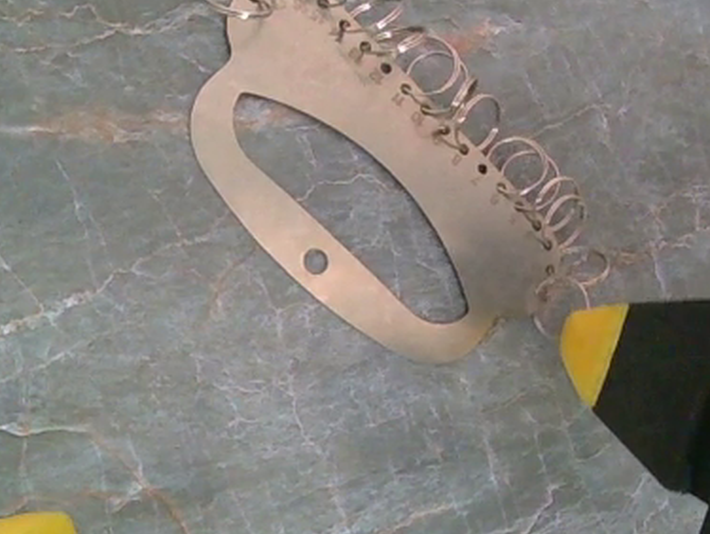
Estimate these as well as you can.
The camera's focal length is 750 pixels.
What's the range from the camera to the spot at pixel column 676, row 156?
13 inches.
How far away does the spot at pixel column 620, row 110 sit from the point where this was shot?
12 inches.
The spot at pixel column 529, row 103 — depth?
11 inches.
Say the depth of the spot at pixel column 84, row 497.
8 inches.
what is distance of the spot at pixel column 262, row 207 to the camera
9 inches.
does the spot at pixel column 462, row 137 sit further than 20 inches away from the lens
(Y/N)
N.
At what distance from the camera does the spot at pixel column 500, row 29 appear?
11 inches.
